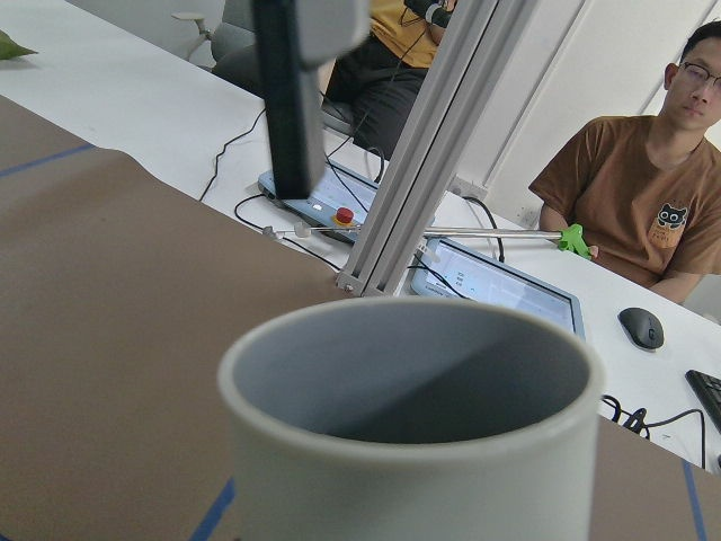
Seen from the camera, pixel column 39, row 79 lies at a depth of 0.98 m.
How much farther pixel column 587, row 77 is than pixel column 94, row 102 from the camera: 1.14 m.
The range from the camera to pixel column 695, row 148 is 1.36 m.
Going straight from pixel column 552, row 62 to pixel column 587, row 77 covers 0.15 m.
The camera sees pixel column 126, row 207 at a depth of 0.59 m.
Pixel column 552, row 62 has a depth from the camera of 2.14 m.
